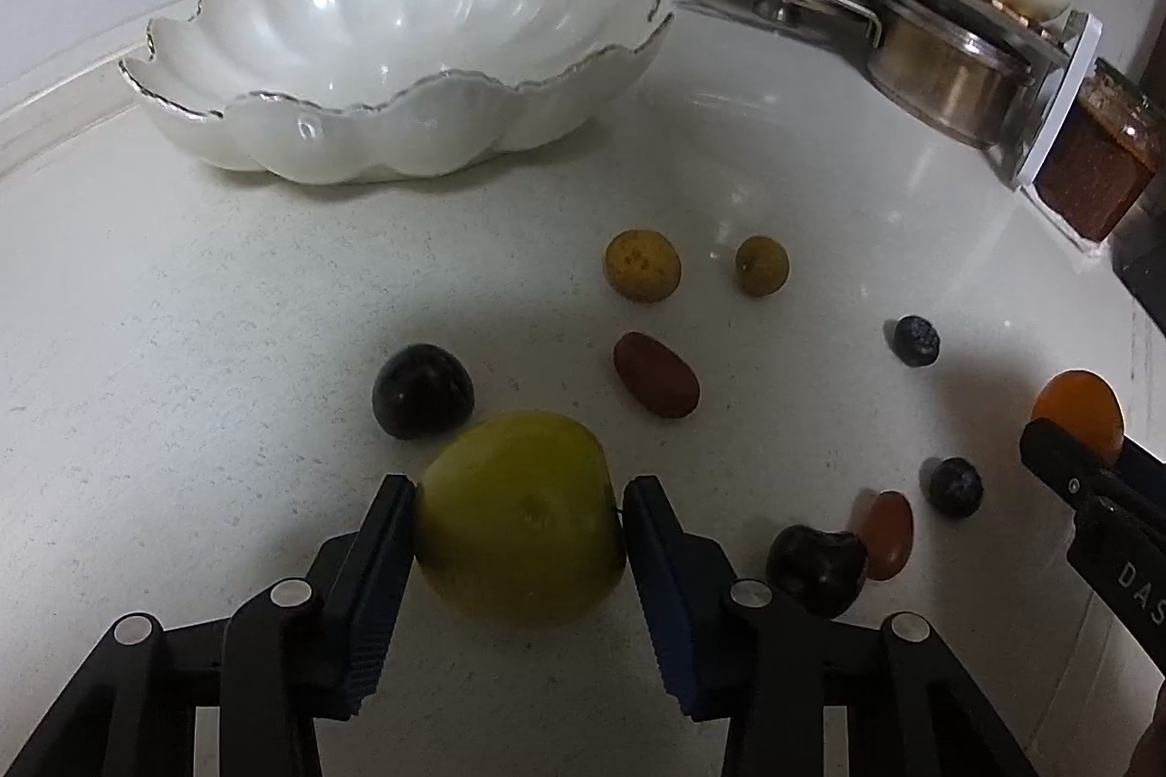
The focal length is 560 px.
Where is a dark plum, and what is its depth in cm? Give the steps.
Pixel: (422, 390)
Edge pixels: (371, 397), (474, 385)
Span in pixels = √((474 − 371)² + (397 − 385)²) = 104 px
Actual span ≈ 2.9 cm
Depth = focal length × actual span / span in pixels = 560 × 2.9 / 104 = 15.6 cm
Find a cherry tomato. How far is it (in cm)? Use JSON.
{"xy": [887, 533], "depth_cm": 13.2}
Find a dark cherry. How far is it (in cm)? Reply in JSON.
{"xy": [816, 569], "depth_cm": 11.8}
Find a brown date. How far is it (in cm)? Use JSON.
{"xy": [654, 374], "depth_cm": 16.6}
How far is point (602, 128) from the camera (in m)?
0.277
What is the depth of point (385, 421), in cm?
15.5
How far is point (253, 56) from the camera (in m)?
0.290
